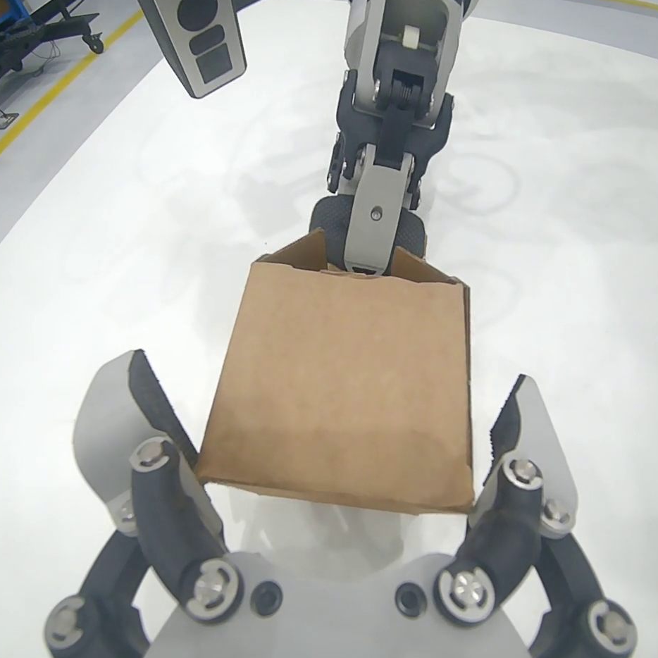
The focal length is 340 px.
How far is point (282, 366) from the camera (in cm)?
10.7
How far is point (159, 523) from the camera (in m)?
0.067
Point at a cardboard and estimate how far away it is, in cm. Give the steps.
Position in the image: (342, 395)
Endpoints: (228, 349), (469, 398)
Size in the image = √((469 - 228)² + (398 - 349)²) = 246 px
Actual size ≈ 7.9 cm
Distance = focal length · actual size / size in the image = 340 · 7.9 / 246 = 10.9 cm
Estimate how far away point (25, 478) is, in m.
0.170
